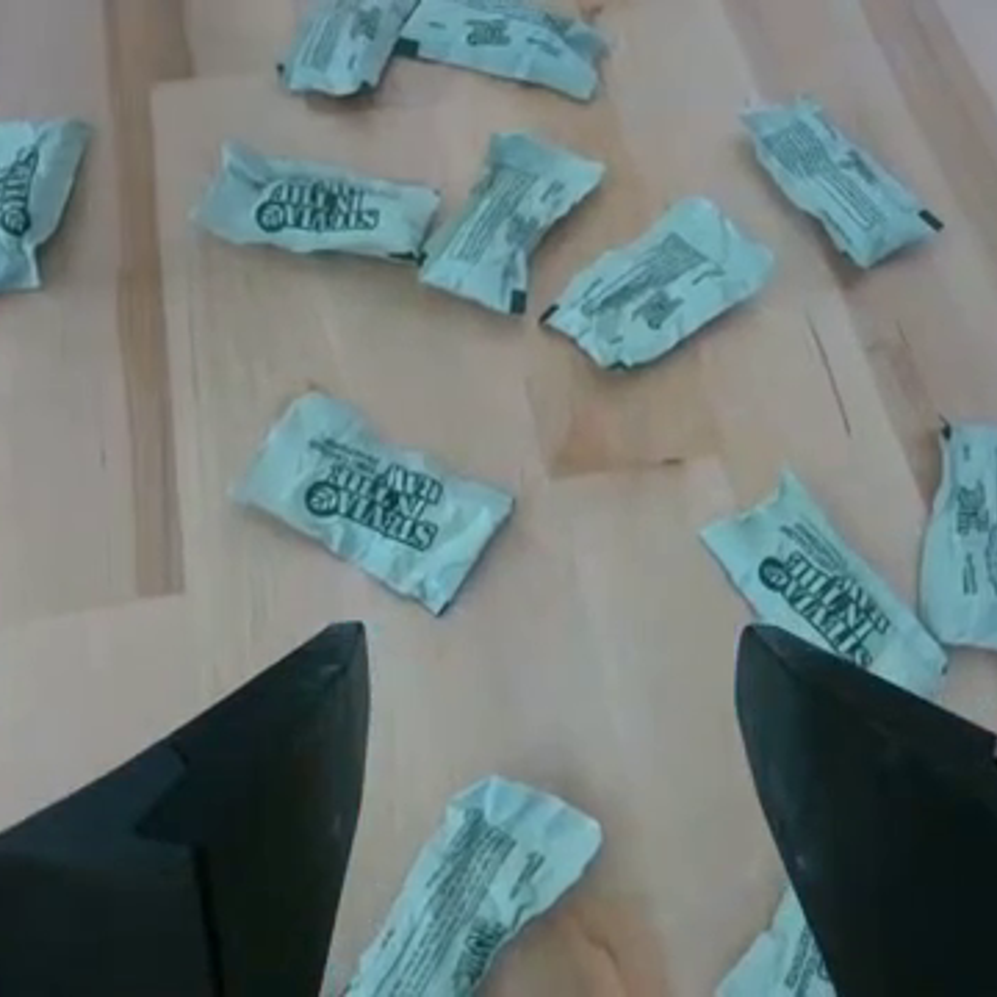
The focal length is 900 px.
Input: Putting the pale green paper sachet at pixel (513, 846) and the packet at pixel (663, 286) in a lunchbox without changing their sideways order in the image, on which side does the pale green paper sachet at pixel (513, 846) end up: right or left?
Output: Left
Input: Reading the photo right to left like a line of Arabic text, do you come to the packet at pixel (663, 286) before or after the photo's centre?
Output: Before
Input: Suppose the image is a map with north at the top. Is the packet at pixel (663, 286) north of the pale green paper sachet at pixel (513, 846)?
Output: Yes
